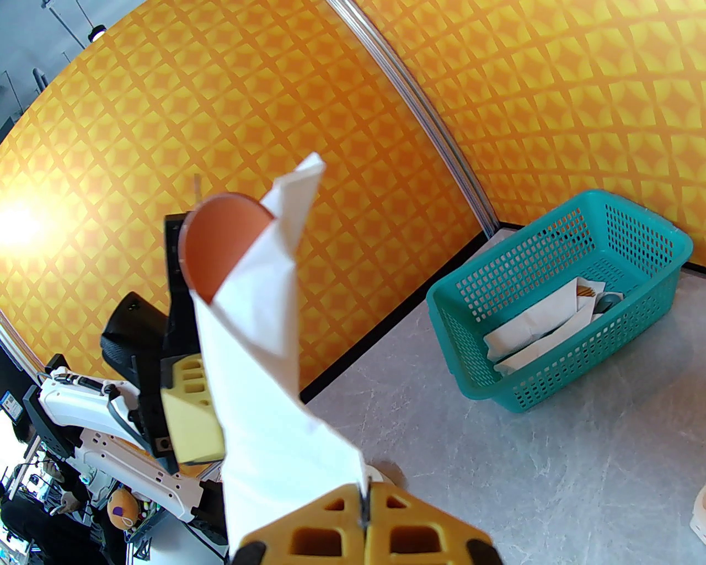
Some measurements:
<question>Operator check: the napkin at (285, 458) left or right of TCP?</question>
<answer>left</answer>
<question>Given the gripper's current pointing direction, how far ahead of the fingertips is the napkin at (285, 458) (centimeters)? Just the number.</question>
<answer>1.6</answer>
